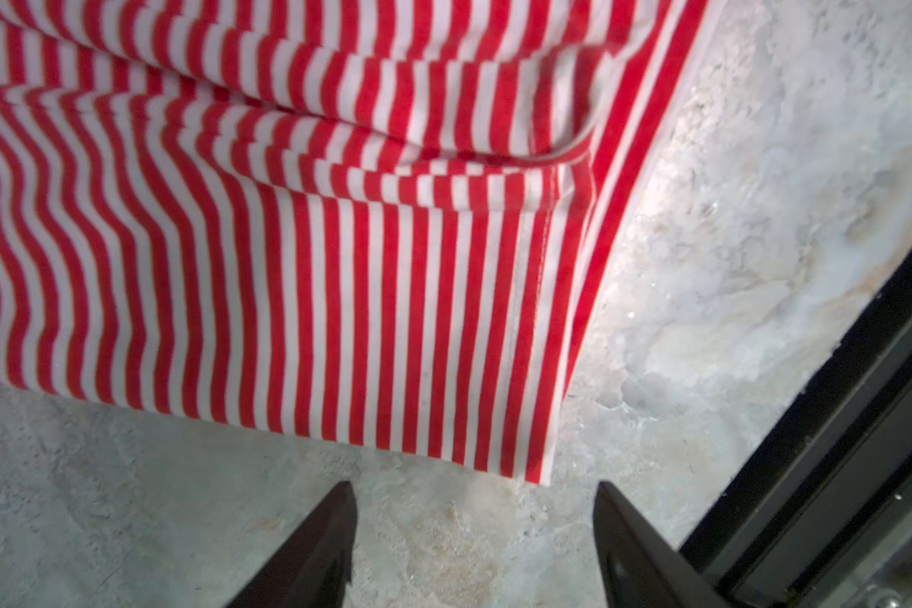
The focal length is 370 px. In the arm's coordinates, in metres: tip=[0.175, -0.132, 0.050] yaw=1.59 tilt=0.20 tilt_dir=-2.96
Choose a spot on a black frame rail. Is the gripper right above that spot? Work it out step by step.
Black frame rail: at (897, 404)
Spot straight below the gripper: (475, 402)
Offset right in the image ≈ 0.157 m
Offset up in the image ≈ -0.002 m
Image right, in the arm's axes = (cos(yaw), sin(yaw)) = (cos(1.59), sin(1.59)) = (-0.019, 1.000)
Image up, in the arm's axes = (-sin(yaw), cos(yaw)) = (-1.000, -0.019)
Move = offset right × image right + offset up × image up = 0.157 × (-0.019, 1.000) + (-0.002) × (-1.000, -0.019) = (-0.001, 0.157) m
Goal = tip + move = (0.175, -0.132) + (-0.001, 0.157) = (0.174, 0.025) m
Length of the move = √((-0.001)² + 0.157²) = 0.157 m
Lined up (within 0.02 m)? 0.157 ≥ 0.02, so no
